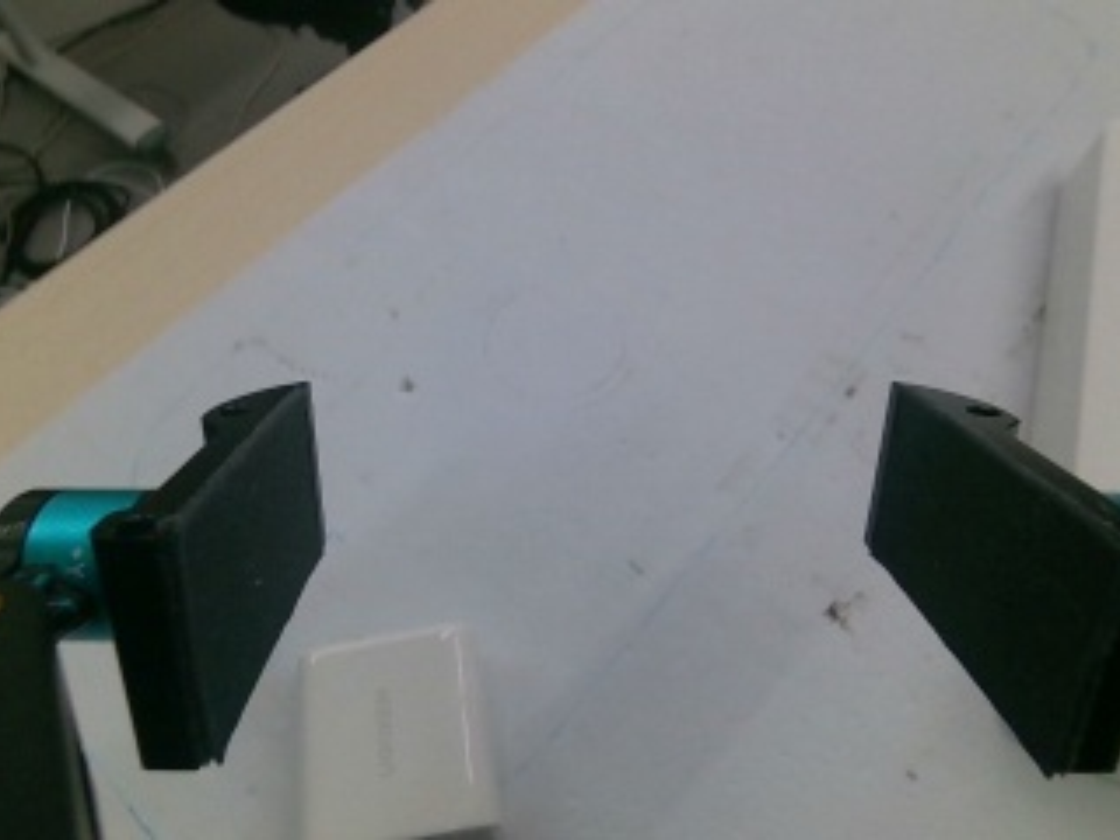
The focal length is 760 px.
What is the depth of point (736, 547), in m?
0.230
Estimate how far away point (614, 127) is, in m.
0.324
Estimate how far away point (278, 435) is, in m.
0.091
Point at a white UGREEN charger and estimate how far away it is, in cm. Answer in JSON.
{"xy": [397, 757], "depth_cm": 18.3}
